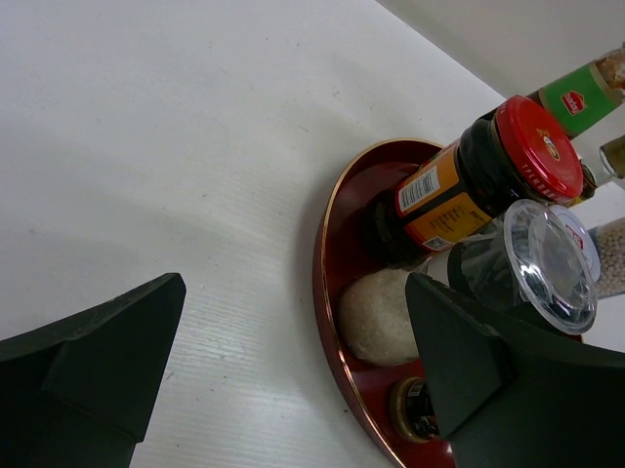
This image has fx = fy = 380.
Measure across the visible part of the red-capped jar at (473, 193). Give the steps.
Physical size ~ 14.0 cm
Edge pixels: (378, 258), (564, 133)
Size in pixels = sqrt((564 - 378)**2 + (258 - 133)**2) = 224 px
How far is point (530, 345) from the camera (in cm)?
7.5
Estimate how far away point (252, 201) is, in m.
0.263
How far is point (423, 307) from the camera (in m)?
0.130
